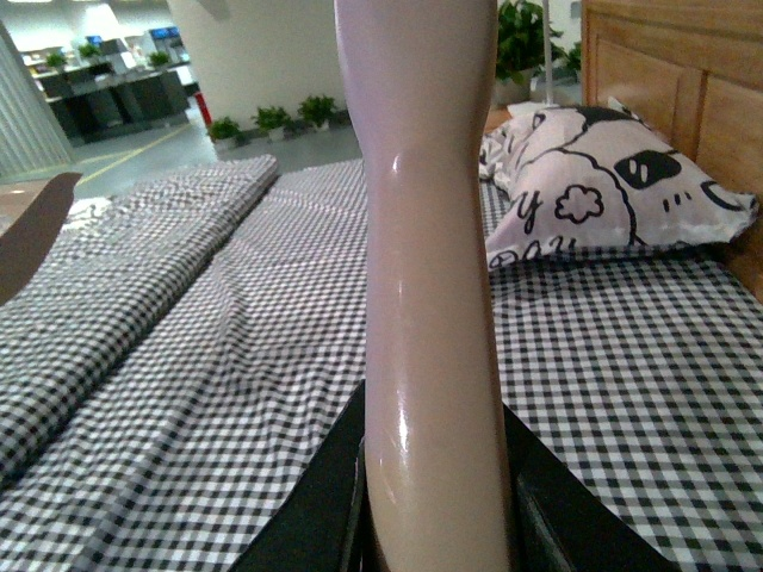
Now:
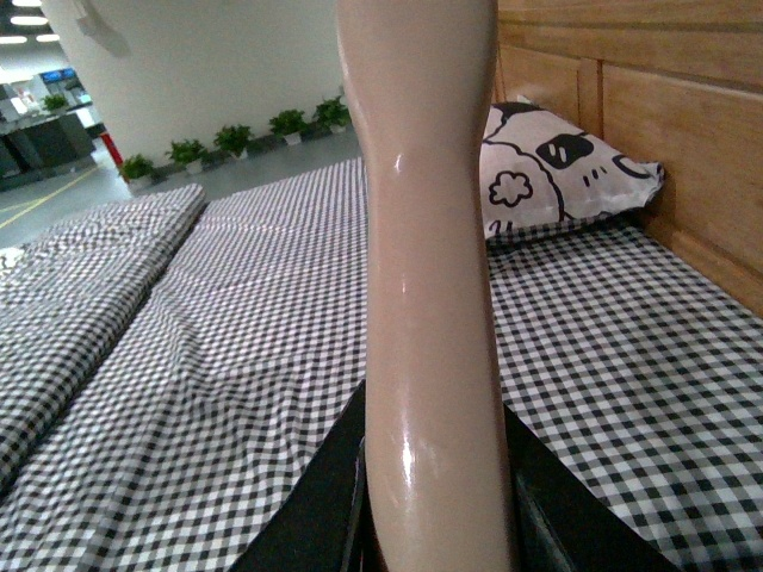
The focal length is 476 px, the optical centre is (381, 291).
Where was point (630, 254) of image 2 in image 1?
[703, 291]
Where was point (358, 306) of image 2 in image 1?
hidden
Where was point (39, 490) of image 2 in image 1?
[88, 433]
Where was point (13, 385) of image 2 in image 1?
[79, 333]
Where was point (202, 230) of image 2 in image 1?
[269, 202]
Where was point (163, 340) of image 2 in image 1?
[216, 308]
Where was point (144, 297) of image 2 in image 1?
[206, 263]
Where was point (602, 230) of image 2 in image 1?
[677, 260]
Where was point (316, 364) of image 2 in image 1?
[351, 357]
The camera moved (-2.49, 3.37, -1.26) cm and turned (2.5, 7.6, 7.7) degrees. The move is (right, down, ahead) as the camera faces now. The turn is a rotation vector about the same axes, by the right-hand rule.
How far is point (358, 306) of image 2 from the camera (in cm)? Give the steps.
Same point in image 1: hidden, so can't triangulate
Depth by eye: about 82.0 cm
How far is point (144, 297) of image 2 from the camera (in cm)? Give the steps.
Same point in image 1: (206, 263)
Lens distortion: small
Corrected for the turn = (206, 263) rotated by (-2.5, -7.6, -7.7) degrees = (130, 312)
Shift in y = 312 - 297 = 15 px
Pixels from centre = 312 - 291 = 21 px
Depth = (focal length * move down - pixels from centre * move ahead) / shift = (476 * 3.37 - 21 * (-1.26)) / 15 = (1604.12 - (-26.46)) / 15 = 1630.58 / 15 = 108.7 cm
